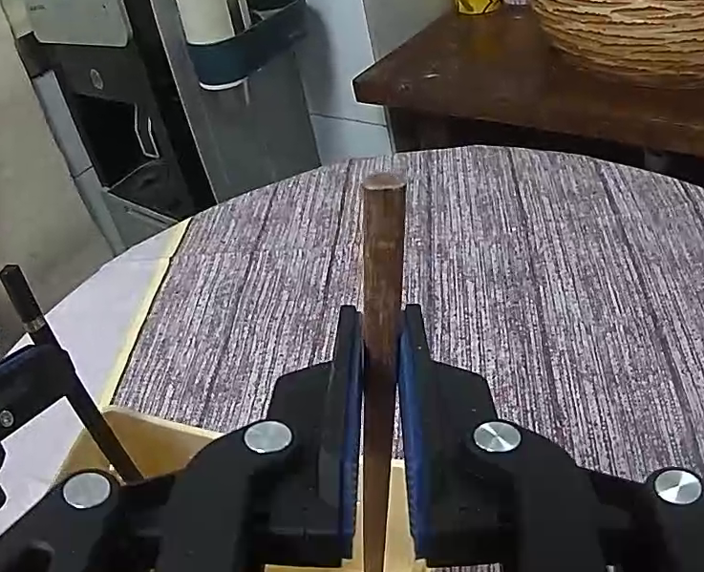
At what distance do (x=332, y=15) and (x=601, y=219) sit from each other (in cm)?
54.9

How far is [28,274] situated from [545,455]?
1.09 m

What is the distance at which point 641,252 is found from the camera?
0.43 m

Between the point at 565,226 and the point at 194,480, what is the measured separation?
17.91 inches

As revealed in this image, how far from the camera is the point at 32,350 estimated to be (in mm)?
182

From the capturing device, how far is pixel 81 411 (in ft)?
0.66

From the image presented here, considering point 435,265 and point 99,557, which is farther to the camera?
point 435,265

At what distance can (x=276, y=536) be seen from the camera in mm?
73

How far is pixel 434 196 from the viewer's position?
54.4 centimetres

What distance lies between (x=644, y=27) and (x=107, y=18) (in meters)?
0.66

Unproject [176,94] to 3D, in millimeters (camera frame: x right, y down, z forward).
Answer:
(-246, -257, 754)

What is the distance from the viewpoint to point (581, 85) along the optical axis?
0.65 meters

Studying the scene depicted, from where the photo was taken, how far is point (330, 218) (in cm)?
55.1

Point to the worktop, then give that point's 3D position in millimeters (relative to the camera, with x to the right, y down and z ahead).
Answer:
(663, 304), at (227, 21, 391)

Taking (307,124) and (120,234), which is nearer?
(307,124)

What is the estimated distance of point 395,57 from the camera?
0.82 m

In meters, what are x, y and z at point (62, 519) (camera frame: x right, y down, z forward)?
(-0.037, 0.032, 0.066)

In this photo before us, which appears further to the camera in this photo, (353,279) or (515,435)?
(353,279)
